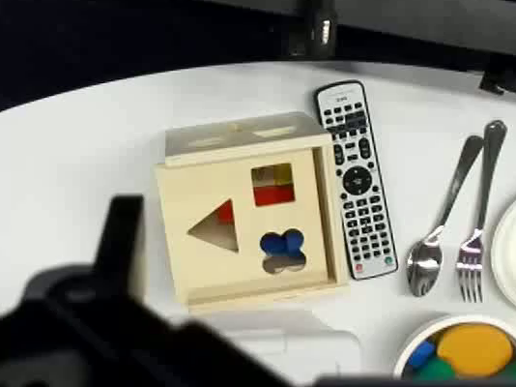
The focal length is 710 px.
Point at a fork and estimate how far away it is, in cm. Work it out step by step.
Position in the image: (469, 267)
Endpoints: (466, 301), (491, 122)
Size in pixels = √((491 - 466)² + (301 - 122)²) = 181 px
Real size ≈ 19.3 cm
Distance from the camera = focal length · real size / size in pixels = 710 · 19.3 / 181 = 75.7 cm
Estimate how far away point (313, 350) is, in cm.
64.4
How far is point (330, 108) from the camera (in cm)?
70.4
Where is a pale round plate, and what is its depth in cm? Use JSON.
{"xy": [507, 248], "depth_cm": 74.7}
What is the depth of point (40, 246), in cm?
74.0
